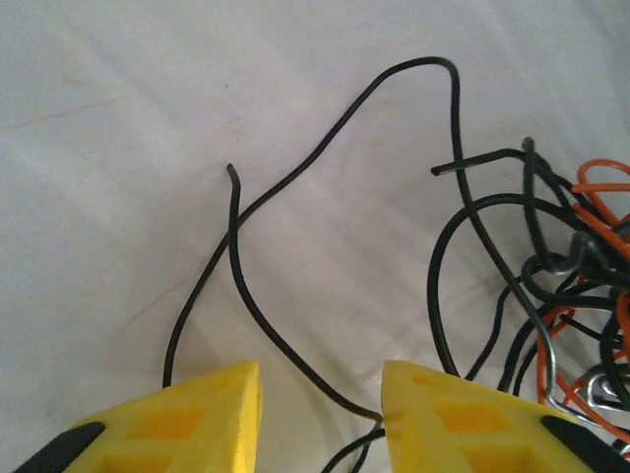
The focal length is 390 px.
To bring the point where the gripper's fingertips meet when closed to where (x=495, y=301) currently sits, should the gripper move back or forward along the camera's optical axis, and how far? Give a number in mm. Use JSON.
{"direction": "forward", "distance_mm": 27}

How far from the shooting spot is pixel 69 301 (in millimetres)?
84

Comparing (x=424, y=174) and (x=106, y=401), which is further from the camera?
(x=424, y=174)

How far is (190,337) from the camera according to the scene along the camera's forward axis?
0.301 feet

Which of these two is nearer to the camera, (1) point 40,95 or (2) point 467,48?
(1) point 40,95

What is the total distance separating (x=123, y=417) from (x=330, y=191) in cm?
6.8

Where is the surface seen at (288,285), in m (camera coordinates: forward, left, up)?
(0.099, 0.007, -0.013)

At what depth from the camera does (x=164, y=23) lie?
90 mm

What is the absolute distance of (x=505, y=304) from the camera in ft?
0.398

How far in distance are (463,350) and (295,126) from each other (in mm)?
82

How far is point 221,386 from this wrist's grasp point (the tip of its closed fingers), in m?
0.026

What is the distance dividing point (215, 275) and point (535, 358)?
10.5cm

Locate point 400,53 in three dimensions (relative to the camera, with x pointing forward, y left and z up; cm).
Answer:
(10.9, -2.4, 5.2)

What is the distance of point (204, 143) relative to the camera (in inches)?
3.65

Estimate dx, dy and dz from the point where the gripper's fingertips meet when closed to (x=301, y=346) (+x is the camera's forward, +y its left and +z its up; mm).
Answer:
(7, 5, 6)

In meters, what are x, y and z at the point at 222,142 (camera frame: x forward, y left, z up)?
(0.094, 0.023, 0.023)

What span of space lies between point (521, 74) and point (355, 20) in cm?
5.8

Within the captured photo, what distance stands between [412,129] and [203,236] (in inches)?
2.56

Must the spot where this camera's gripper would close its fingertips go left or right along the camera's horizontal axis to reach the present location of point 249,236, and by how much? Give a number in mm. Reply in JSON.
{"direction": "left", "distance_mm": 18}

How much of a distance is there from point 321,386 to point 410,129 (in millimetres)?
75

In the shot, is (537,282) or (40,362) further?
(537,282)

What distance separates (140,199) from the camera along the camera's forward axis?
0.088 meters

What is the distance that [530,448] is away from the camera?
0.191 ft

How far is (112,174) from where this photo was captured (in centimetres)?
8.6

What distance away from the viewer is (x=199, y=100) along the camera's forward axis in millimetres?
92
